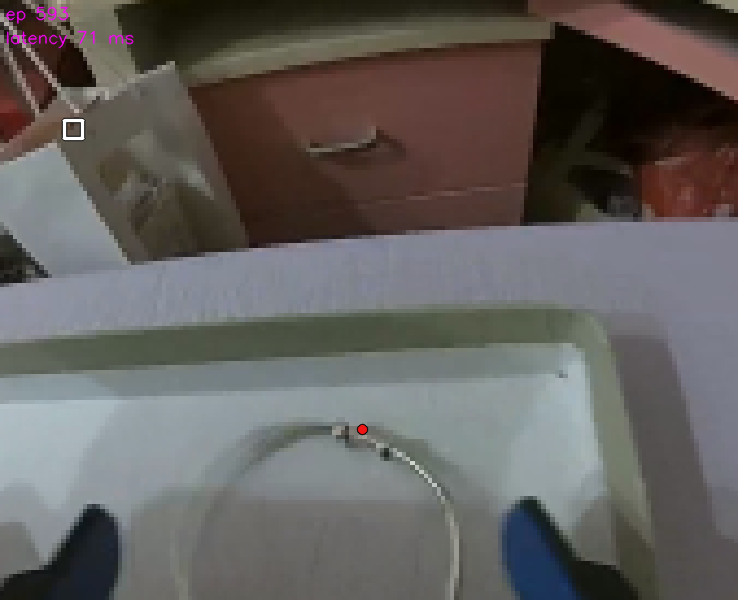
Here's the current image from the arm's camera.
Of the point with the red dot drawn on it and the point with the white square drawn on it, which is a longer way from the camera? the point with the white square drawn on it
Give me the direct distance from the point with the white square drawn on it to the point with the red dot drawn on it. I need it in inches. 14.2 in
